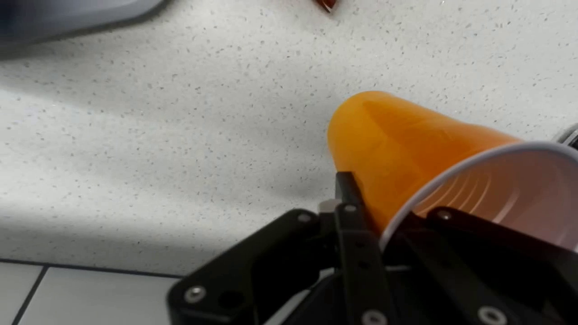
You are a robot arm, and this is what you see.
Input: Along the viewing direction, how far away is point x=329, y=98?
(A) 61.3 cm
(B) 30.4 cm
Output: B
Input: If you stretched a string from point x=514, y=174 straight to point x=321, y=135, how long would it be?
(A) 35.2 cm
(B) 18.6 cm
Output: B
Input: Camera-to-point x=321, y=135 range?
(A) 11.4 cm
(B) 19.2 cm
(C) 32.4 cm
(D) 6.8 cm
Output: C
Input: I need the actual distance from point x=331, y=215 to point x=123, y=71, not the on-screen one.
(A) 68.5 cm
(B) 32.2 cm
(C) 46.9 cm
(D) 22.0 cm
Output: D
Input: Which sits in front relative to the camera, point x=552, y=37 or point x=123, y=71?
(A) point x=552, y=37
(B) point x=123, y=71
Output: B
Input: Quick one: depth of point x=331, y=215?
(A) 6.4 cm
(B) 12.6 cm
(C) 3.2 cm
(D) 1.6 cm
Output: B
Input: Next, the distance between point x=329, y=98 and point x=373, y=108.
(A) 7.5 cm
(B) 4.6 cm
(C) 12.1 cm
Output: C
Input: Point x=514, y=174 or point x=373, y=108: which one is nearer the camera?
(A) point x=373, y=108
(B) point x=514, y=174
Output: B
